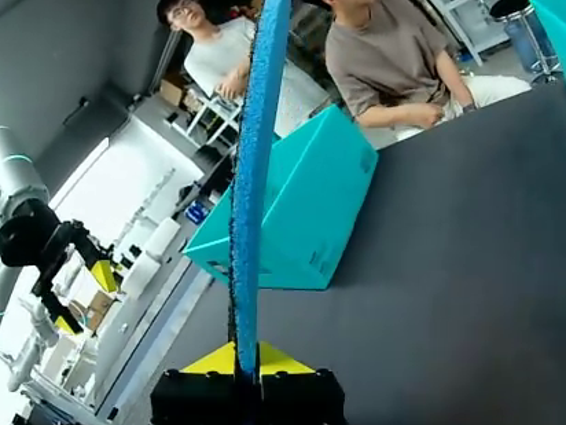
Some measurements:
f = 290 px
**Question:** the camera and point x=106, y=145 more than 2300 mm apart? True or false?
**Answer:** true

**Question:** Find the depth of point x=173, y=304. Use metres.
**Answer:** 1.112 m

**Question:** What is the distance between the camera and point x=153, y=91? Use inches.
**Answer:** 187.4 in

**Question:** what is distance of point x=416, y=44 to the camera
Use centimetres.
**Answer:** 85.1 cm

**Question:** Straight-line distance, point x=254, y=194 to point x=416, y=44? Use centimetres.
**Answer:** 111.7 cm

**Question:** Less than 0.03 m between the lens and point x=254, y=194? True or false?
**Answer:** false

